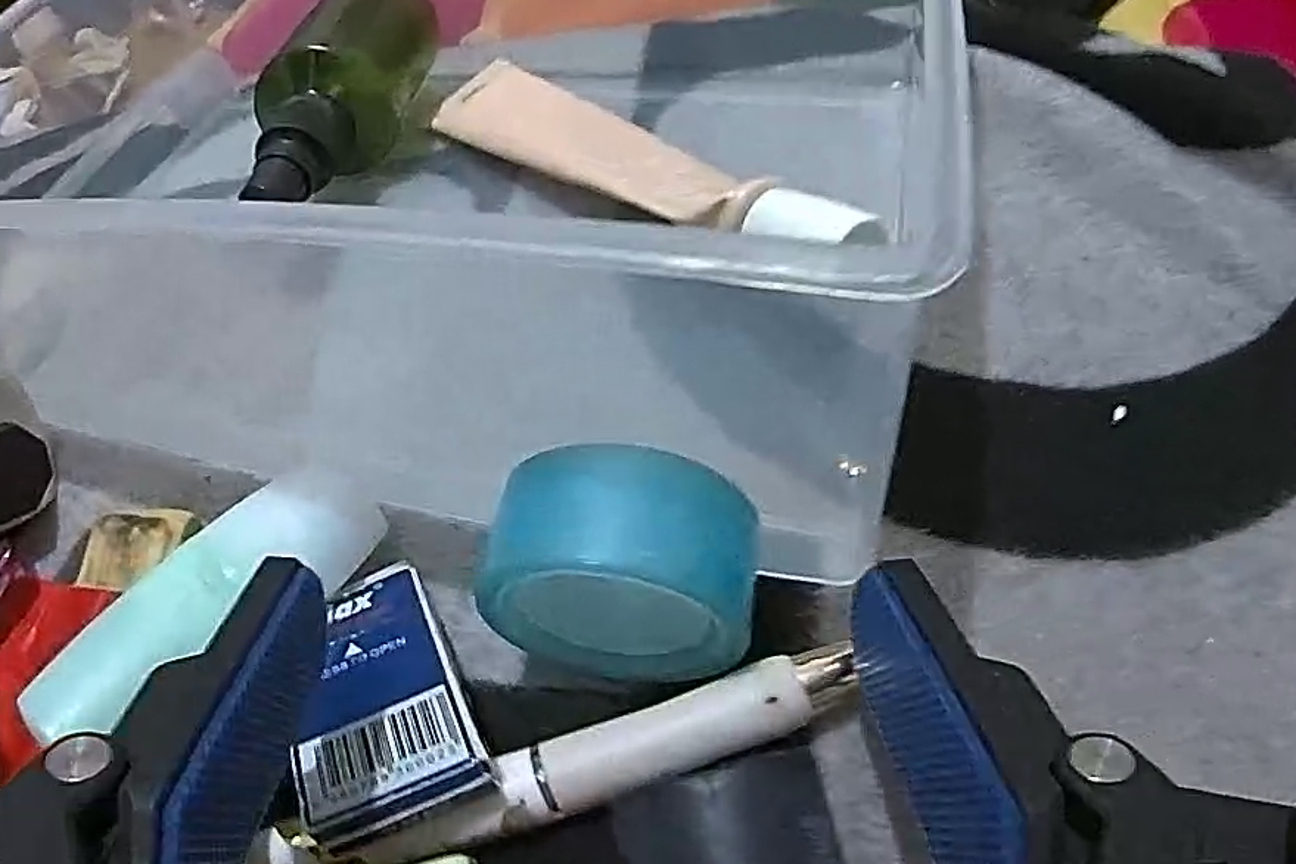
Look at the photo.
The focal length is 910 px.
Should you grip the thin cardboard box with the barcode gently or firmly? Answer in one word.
Gently
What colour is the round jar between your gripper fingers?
The round jar is blue.
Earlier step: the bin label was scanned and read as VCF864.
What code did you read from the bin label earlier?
It was VCF864.
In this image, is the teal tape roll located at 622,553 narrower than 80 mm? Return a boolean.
true
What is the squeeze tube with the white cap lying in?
It is lying in the clear plastic container.
